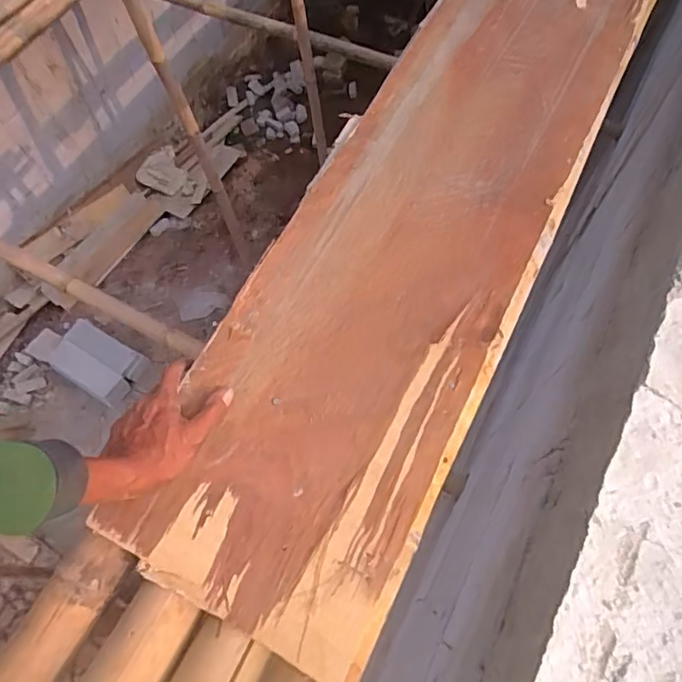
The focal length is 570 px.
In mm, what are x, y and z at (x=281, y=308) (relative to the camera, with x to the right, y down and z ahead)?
(-73, -41, 687)

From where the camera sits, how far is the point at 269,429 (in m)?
0.629

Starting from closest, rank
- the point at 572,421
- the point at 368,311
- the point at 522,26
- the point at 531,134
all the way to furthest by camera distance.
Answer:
the point at 368,311
the point at 531,134
the point at 522,26
the point at 572,421

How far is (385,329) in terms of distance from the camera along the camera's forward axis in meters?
0.659

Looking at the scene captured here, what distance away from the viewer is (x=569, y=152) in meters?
0.727

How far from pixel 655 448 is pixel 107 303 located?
257.2 cm

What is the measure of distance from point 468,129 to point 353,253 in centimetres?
24.4

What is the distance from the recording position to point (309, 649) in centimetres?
54.1

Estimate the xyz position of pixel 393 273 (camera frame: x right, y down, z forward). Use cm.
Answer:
(6.4, -8.5, 69.1)

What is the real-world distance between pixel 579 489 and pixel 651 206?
2.058 feet

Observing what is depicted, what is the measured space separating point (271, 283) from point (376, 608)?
375 mm

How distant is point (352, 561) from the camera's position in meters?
0.569

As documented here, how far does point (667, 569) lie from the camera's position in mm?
672

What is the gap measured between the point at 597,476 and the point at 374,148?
1.708 ft

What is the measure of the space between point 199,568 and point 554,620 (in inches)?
15.49

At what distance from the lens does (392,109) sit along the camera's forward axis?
0.787 m

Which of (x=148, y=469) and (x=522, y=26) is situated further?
(x=522, y=26)

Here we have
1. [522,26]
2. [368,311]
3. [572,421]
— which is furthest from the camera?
[572,421]

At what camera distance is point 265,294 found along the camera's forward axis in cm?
69.8

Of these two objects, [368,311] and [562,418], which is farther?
[562,418]

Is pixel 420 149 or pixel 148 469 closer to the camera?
pixel 148 469

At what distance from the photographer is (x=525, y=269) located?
66.9 centimetres

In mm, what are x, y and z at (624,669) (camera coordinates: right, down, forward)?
(302, 348, 638)
